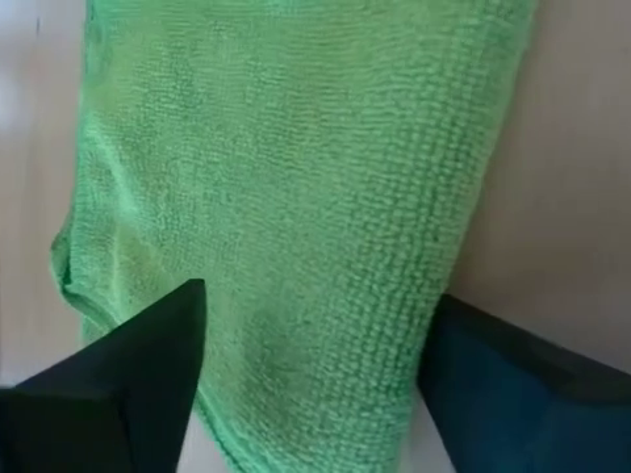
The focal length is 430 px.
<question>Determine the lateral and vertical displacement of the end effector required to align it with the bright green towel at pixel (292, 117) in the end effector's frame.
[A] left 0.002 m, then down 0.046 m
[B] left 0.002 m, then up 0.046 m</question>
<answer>[B] left 0.002 m, then up 0.046 m</answer>
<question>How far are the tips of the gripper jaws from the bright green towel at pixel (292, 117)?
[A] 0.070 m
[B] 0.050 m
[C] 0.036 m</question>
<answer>[B] 0.050 m</answer>
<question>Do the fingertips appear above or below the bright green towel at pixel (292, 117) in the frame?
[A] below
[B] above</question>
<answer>[A] below</answer>
